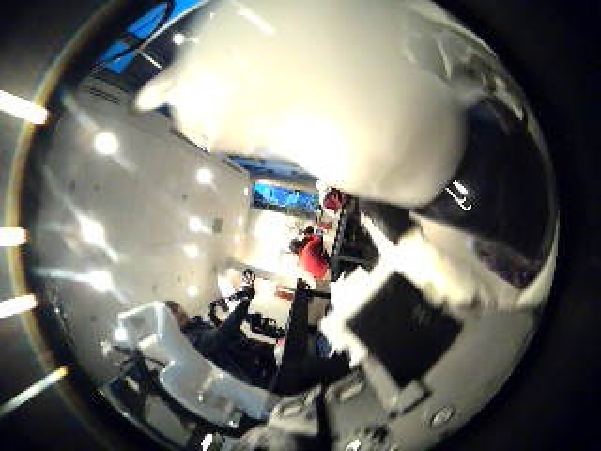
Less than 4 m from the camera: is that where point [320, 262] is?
Yes

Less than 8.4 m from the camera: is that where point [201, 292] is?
Yes

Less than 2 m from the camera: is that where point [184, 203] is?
No

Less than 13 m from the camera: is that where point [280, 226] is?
Yes

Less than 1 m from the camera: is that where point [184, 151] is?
No

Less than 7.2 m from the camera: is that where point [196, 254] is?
Yes

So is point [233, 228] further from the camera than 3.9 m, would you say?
Yes

